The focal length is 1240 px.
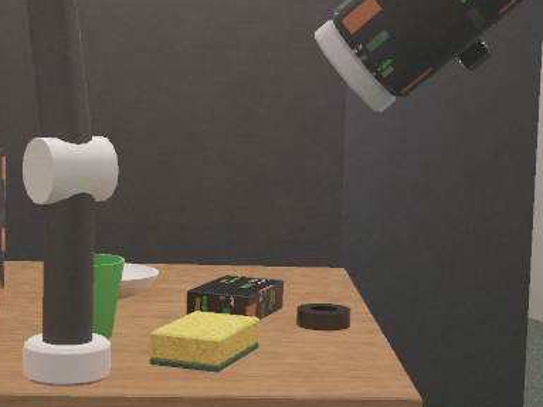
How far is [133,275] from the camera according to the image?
63.23 inches

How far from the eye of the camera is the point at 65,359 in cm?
113.2

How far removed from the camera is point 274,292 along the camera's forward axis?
1.482m

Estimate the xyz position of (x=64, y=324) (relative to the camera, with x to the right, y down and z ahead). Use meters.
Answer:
(-0.189, 0.110, 1.145)

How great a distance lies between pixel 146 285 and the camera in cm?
153.5

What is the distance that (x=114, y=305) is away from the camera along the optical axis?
1.328m

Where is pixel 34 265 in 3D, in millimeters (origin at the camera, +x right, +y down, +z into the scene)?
(-332, 87, 1758)

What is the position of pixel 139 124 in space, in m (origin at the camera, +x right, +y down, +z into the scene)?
(-0.205, -0.124, 1.941)

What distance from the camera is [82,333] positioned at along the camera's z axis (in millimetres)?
1153

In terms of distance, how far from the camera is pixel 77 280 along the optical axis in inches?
45.00

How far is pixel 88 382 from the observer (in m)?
1.144

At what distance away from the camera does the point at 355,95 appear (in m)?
2.696
